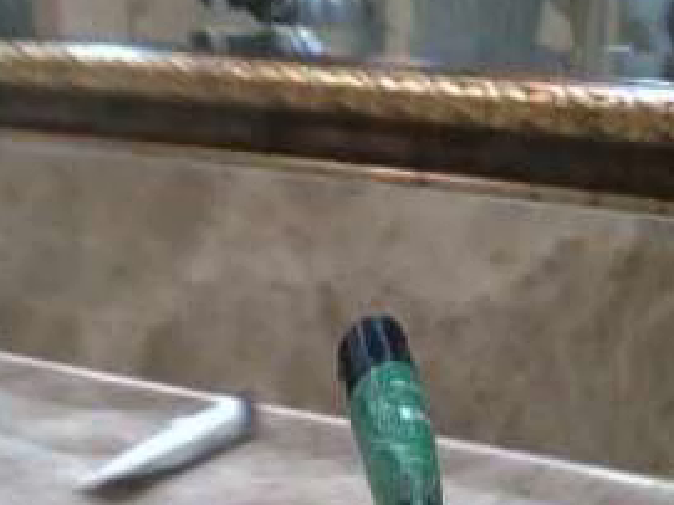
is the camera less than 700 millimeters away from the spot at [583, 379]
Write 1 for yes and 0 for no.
1
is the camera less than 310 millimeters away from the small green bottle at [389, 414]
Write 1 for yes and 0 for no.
1
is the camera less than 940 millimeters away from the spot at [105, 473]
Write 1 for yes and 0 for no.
1
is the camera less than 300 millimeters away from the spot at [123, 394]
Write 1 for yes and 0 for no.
0
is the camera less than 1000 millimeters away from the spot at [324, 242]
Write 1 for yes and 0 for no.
1
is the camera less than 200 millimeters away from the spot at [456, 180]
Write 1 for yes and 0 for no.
0
